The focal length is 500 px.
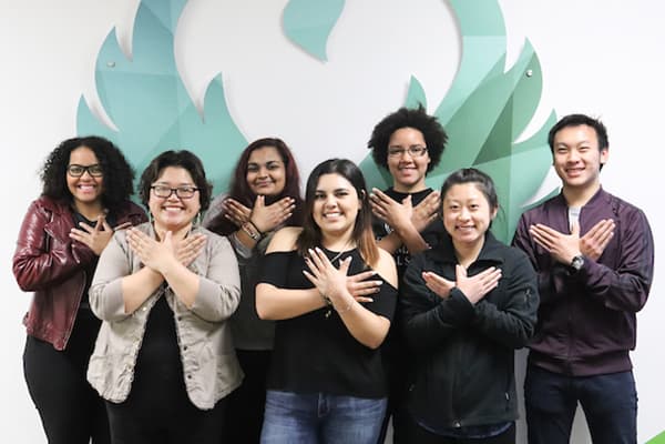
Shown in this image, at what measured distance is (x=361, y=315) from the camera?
180cm

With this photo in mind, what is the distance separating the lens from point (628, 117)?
276cm

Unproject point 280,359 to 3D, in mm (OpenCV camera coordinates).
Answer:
(-200, 532, 1930)

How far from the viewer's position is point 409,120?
2557 millimetres

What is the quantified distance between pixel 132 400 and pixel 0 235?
1.63 metres

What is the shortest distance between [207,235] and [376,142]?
3.53 ft

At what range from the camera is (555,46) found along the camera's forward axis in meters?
2.76

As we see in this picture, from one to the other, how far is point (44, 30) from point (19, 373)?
1956 millimetres

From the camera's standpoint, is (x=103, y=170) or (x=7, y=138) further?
(x=7, y=138)

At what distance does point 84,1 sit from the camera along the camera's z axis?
9.04 feet

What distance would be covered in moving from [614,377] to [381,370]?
3.64 ft

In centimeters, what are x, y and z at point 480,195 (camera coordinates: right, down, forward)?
(57, -10, 193)

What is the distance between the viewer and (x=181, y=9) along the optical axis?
2768 mm

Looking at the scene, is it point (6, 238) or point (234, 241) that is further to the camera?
point (6, 238)

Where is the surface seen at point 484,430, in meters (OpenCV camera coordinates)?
(0.57, 0.77, 1.84)

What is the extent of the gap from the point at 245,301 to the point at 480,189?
1.18 meters

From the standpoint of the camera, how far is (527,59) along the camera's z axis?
275cm

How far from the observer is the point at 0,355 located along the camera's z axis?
286 cm

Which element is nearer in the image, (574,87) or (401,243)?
(401,243)

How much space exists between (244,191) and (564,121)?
5.20 ft

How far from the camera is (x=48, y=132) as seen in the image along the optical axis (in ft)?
9.16
